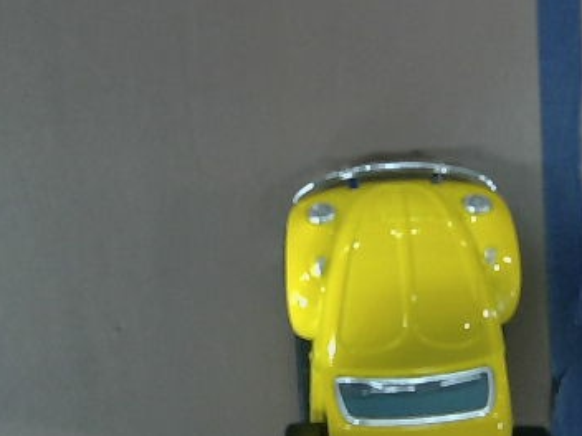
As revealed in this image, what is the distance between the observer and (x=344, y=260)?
0.150 metres

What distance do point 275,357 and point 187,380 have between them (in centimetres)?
2.0

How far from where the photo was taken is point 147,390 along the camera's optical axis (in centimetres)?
17.6

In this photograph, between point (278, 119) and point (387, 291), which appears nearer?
point (387, 291)

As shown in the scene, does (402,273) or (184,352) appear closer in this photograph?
(402,273)

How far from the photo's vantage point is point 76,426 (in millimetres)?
177

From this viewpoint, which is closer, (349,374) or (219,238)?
(349,374)

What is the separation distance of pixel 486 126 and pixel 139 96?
0.249 feet

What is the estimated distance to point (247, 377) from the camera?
175mm

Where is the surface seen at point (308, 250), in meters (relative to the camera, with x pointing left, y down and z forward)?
(-0.004, 0.006, 0.155)

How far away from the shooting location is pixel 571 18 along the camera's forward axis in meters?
0.164

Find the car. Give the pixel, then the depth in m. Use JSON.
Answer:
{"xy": [404, 359], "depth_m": 0.143}

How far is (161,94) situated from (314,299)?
55mm

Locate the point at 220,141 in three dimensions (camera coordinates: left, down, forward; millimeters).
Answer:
(15, -17, 168)

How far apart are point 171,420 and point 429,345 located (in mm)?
66

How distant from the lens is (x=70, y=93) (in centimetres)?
16.7

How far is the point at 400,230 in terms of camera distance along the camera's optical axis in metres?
0.151

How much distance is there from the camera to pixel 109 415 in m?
0.177
